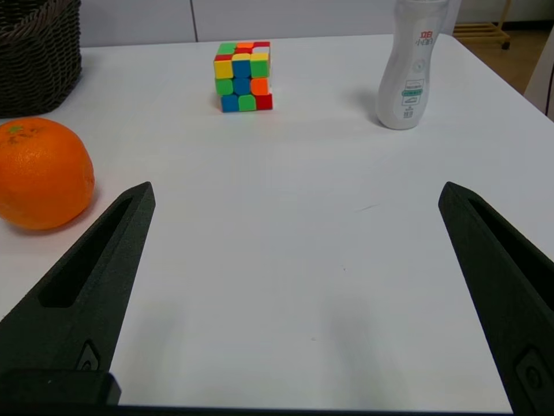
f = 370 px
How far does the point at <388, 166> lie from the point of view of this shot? 12.8 inches, roughly.
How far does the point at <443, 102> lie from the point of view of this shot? 16.2 inches, roughly.
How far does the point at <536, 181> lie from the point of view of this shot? 12.3 inches, roughly.
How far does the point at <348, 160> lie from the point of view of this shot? 13.1 inches, roughly.
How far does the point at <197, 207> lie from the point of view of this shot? 11.3 inches, roughly.
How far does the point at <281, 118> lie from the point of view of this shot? 15.3 inches, roughly.
